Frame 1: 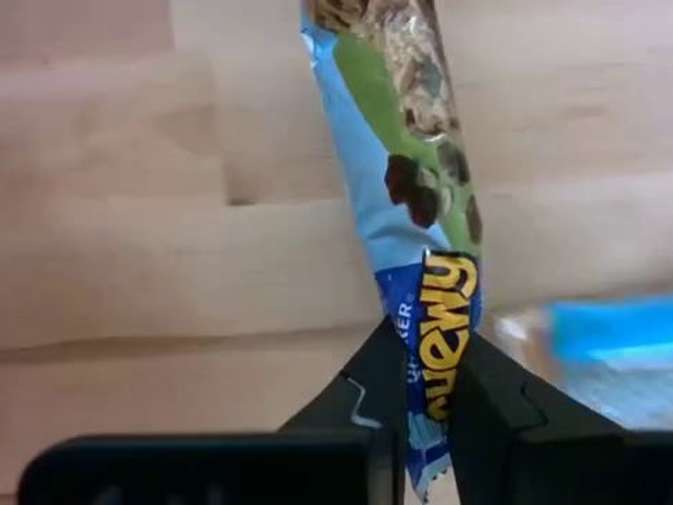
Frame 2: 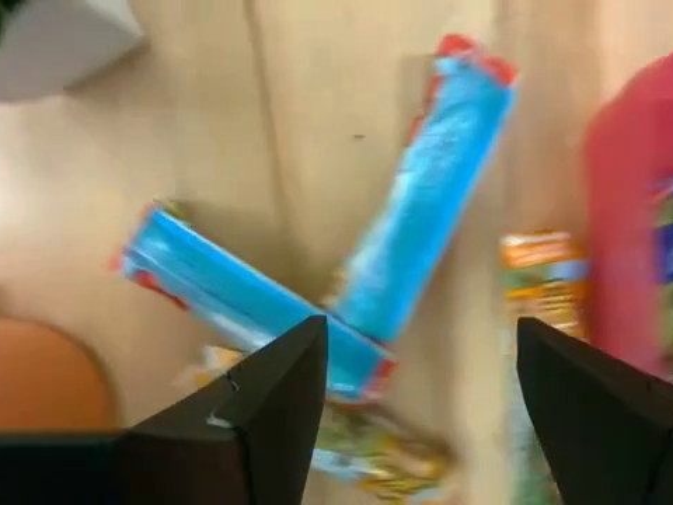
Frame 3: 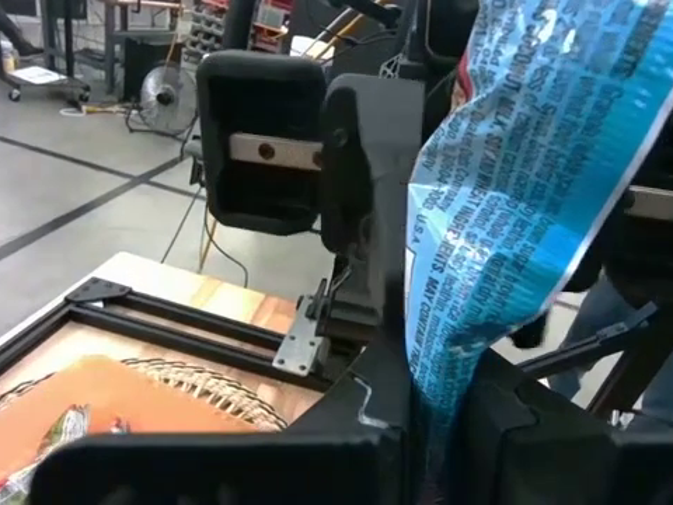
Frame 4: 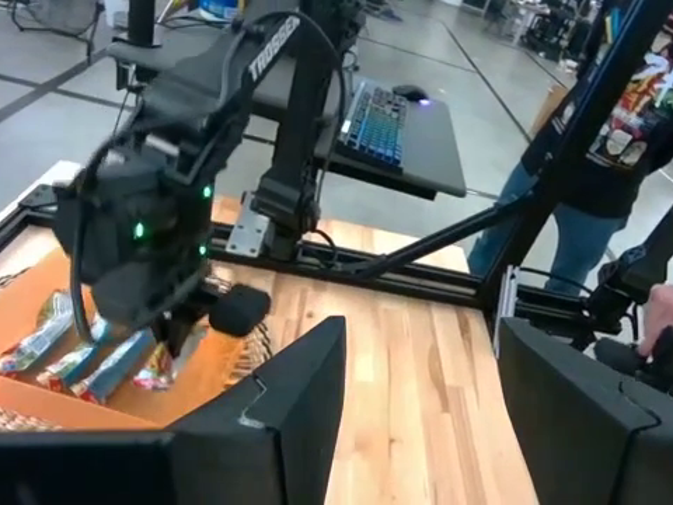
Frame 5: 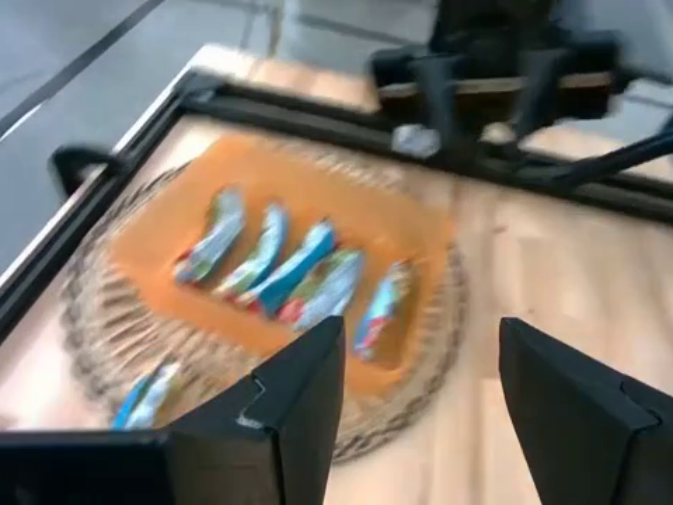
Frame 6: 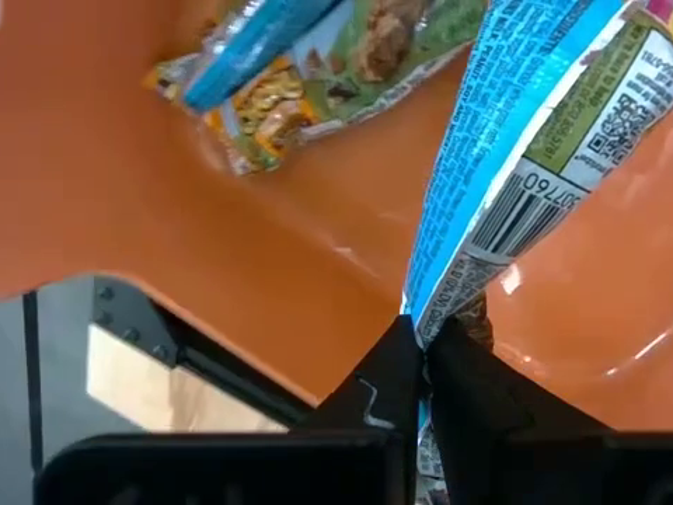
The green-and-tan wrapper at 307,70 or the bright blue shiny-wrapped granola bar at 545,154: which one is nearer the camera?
bright blue shiny-wrapped granola bar
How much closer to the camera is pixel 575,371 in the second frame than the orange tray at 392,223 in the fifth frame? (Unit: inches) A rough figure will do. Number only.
16
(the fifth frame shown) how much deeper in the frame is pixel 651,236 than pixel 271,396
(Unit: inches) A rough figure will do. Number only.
19
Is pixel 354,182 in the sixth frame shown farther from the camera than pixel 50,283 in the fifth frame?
No
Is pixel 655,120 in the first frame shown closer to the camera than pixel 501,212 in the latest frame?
No
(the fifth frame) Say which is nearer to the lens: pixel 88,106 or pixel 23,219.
pixel 23,219
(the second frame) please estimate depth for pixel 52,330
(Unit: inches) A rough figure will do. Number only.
9
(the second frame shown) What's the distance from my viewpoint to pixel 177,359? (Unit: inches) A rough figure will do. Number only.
9
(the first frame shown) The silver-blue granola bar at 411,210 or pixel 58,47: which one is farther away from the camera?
pixel 58,47
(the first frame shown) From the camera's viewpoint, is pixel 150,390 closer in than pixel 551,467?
No
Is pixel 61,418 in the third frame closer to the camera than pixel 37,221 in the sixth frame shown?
No
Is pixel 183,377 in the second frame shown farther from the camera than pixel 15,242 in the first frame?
Yes
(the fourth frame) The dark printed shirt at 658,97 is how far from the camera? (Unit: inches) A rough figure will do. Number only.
38
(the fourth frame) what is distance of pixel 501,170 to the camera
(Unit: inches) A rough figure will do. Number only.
126
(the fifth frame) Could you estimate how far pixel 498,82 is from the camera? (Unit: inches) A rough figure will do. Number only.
13
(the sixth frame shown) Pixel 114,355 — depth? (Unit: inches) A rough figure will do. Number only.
13
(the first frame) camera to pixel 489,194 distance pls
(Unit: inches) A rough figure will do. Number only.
5
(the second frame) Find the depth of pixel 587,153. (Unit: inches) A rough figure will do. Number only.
7
